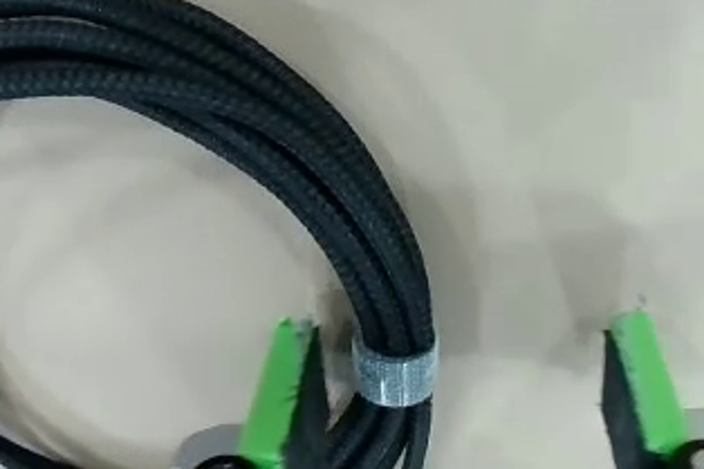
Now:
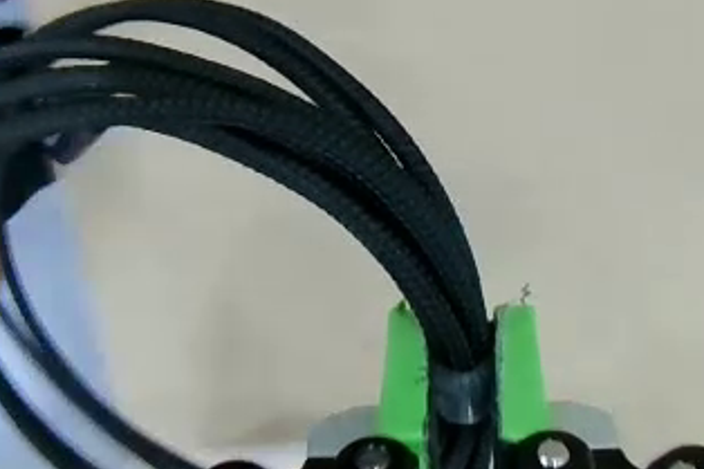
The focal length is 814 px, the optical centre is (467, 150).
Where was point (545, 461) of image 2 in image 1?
on the gripper
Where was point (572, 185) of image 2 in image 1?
out of view
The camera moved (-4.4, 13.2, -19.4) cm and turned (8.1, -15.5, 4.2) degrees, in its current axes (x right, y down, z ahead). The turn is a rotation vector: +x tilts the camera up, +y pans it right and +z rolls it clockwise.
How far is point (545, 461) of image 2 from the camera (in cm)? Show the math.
Match in image 1: it moves with the camera, so can't triangulate
Estimated depth ~ 10.3 cm
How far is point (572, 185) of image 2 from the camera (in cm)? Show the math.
Match in image 1: out of view, so can't triangulate
Estimated depth ~ 37.1 cm
